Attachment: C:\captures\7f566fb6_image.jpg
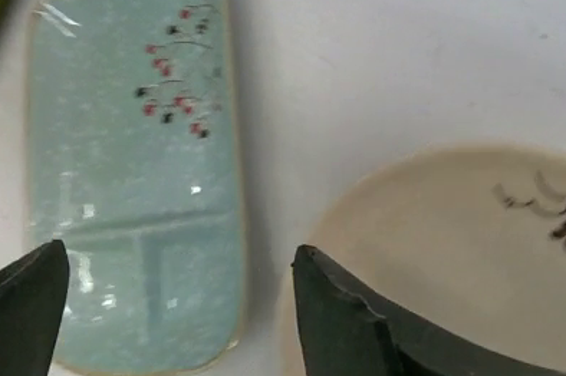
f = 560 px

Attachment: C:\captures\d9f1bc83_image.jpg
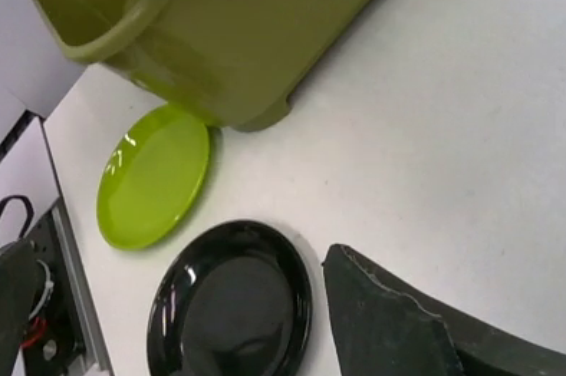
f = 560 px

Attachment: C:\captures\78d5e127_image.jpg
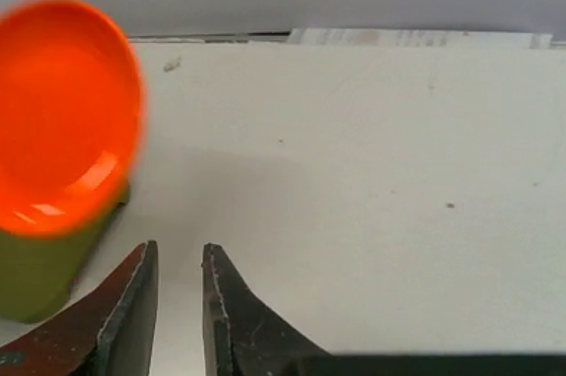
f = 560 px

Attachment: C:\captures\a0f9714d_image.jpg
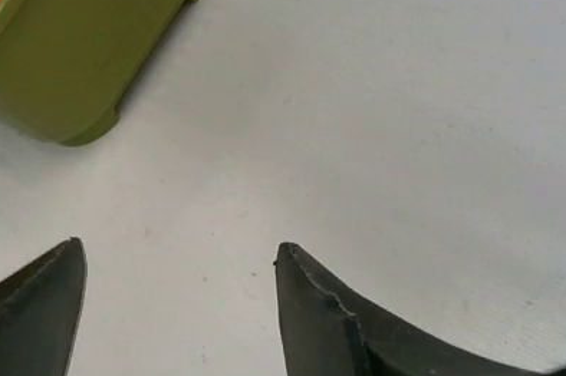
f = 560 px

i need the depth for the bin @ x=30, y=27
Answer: Roughly 38.5 centimetres.
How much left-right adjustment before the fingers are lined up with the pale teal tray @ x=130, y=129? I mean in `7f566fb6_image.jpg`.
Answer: Something like 3.4 centimetres to the left.
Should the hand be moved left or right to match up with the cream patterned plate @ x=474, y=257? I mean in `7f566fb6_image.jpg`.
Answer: Easy: right.
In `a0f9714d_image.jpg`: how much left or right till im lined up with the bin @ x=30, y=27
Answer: For the bin @ x=30, y=27: 11.4 centimetres to the left.
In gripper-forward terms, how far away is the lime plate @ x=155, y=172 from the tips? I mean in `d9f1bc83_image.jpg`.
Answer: I'd say 28.0 centimetres.
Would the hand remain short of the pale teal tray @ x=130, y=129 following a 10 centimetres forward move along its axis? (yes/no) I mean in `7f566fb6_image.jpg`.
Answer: yes
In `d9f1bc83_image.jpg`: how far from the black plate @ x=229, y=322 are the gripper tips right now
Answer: Estimated at 27.5 centimetres.
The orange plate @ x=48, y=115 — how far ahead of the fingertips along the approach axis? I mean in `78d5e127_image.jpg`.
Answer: It's 18.5 centimetres.
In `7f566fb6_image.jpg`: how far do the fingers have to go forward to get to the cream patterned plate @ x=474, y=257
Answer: Approx. 3.5 centimetres.
